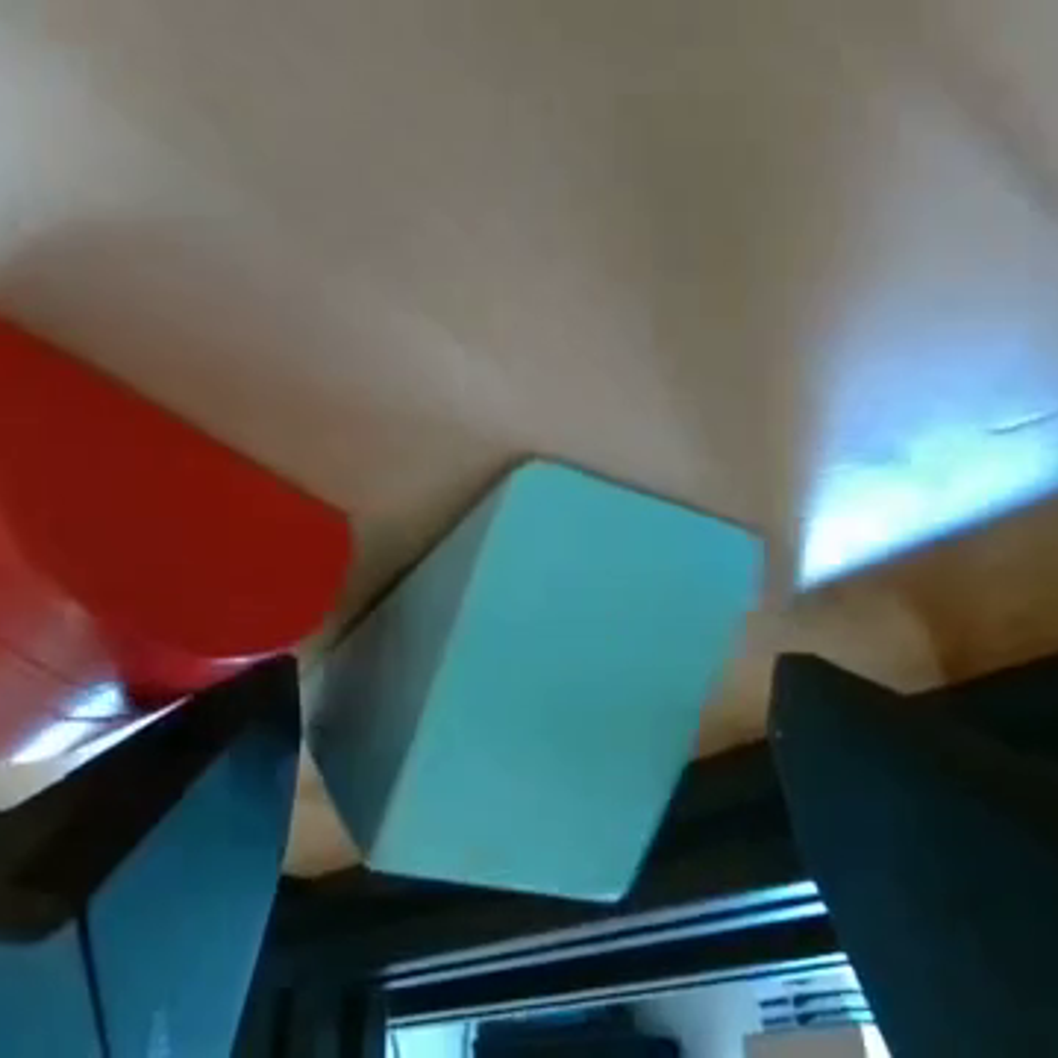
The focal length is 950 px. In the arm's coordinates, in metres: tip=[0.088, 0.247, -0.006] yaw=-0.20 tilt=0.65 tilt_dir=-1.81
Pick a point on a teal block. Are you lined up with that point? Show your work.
Teal block: pixel (603, 574)
Spot straight below the gripper: (551, 637)
Error right in the image: about 0.003 m
Error up in the image: about 0.025 m
Image right, in the arm's axes = (cos(yaw), sin(yaw)) = (cos(-0.20), sin(-0.20)) = (0.980, -0.199)
Image up, in the arm's axes = (-sin(yaw), cos(yaw)) = (0.199, 0.980)
Move = error right * image right + error up * image up = 0.003 * (0.980, -0.199) + 0.025 * (0.199, 0.980) = (0.008, 0.024) m
Goal = tip + move = (0.088, 0.247) + (0.008, 0.024) = (0.096, 0.271) m
Length of the move = sqrt(0.008^2 + 0.024^2) = 0.025 m
Lined up (within 0.02 m)? 0.025 >= 0.02, so no
